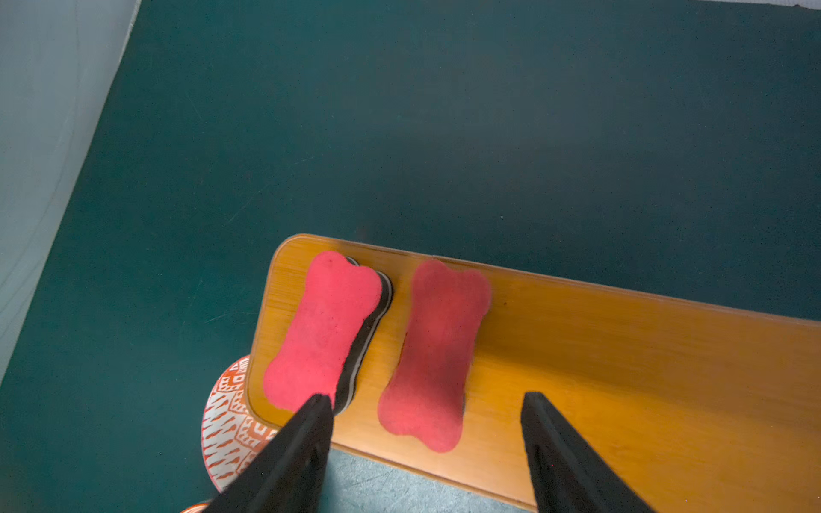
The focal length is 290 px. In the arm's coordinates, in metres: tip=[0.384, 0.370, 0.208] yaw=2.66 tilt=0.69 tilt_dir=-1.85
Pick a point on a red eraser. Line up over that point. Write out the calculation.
Red eraser: at (420, 408)
Going straight down, the gripper lands at: (437, 398)
Offset right in the image ≈ -0.007 m
Offset up in the image ≈ -0.005 m
Image right, in the arm's axes = (cos(yaw), sin(yaw)) = (cos(2.66), sin(2.66)) = (-0.886, 0.463)
Image up, in the arm's axes = (-sin(yaw), cos(yaw)) = (-0.463, -0.886)
Move = offset right × image right + offset up × image up = -0.007 × (-0.886, 0.463) + (-0.005) × (-0.463, -0.886) = (0.009, 0.001) m
Target = tip + move = (0.384, 0.370) + (0.009, 0.001) = (0.393, 0.371) m
Length of the move = √(0.009² + 0.001²) = 0.009 m
Lined up before the move (within 0.02 m)? 0.009 < 0.02, so yes
